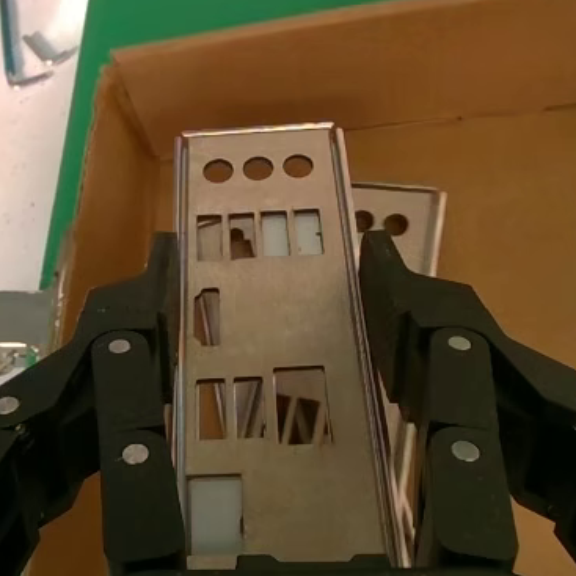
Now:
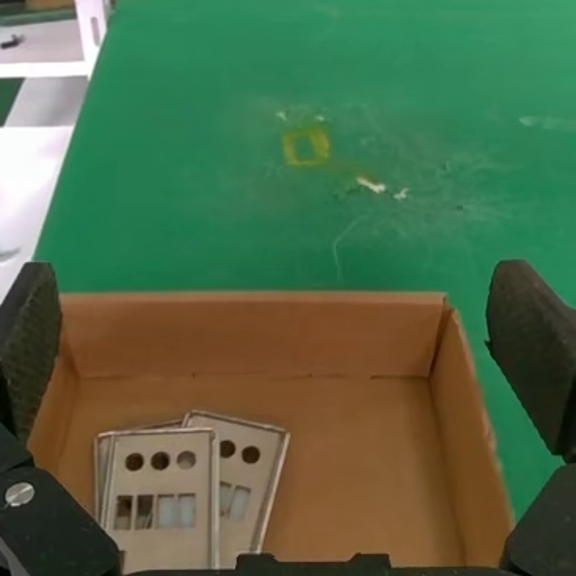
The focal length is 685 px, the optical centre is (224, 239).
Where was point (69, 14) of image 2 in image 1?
out of view
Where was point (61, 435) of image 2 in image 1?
[149, 231]
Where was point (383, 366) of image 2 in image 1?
[566, 89]
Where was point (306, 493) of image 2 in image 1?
[476, 265]
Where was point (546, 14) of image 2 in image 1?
out of view
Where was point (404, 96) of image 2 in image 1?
out of view
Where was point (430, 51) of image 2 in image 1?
out of view
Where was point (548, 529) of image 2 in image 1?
on the gripper
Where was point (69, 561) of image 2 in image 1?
on the gripper
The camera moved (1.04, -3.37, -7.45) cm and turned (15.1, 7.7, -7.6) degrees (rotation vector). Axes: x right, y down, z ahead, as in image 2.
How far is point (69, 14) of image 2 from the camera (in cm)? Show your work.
Same point in image 1: out of view, so can't triangulate
Estimated depth ≈ 154.1 cm
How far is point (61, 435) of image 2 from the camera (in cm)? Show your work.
Same point in image 1: (149, 231)
Lens distortion: small
With the camera's turn undone = (149, 231) rotated by (-15.1, -7.7, 7.6) degrees = (39, 400)
Shift in y = 400 - 435 = -35 px
Pixels from centre = 400 - 239 = 161 px
Depth = (focal length · move down - pixels from centre · move ahead) / shift = (685 · (-3.37) - 161 · (-7.45)) / (-35) = (-2308.45 - (-1199.45)) / (-35) = -1109 / (-35) = 31.7 cm
